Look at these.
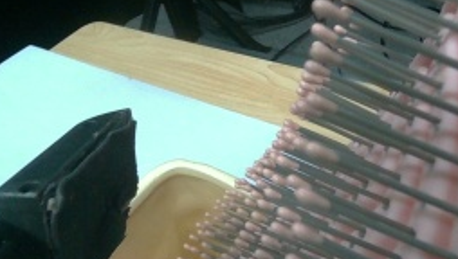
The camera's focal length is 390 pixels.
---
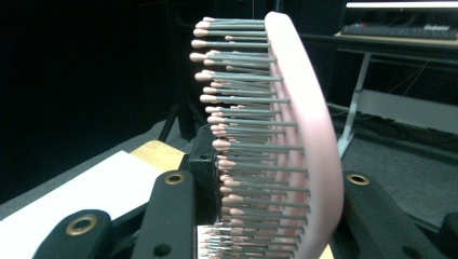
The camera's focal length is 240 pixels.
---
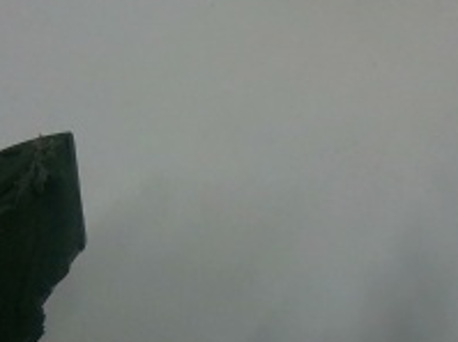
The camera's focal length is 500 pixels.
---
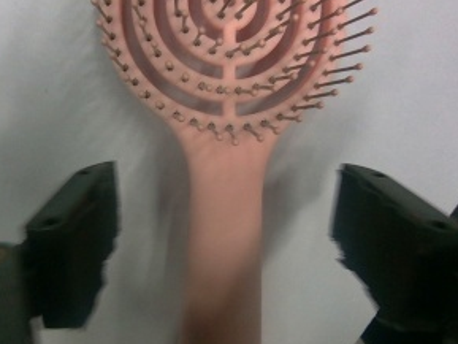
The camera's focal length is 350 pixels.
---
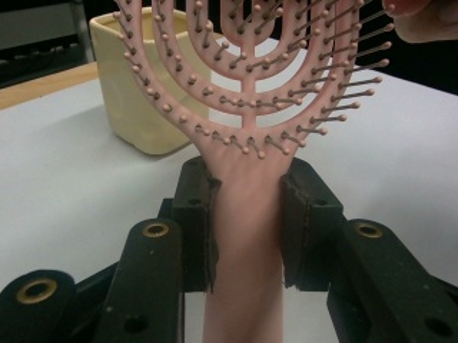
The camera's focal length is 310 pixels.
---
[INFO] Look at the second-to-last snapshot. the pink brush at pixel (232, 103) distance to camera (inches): 3.8
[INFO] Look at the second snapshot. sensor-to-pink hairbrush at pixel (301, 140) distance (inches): 2.3
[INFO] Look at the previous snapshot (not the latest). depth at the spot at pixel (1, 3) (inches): 3.9
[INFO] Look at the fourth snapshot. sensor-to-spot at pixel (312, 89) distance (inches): 4.0
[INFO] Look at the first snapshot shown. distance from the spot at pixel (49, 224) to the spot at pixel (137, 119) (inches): 12.4
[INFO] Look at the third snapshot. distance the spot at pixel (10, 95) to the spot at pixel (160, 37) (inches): 2.6
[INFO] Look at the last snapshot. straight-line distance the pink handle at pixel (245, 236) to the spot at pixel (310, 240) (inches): 0.9
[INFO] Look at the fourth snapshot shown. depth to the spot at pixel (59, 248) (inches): 2.5
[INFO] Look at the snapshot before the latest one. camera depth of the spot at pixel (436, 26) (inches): 4.8
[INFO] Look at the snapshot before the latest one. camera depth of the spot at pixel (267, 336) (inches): 5.3
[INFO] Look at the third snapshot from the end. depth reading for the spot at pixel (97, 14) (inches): 9.3
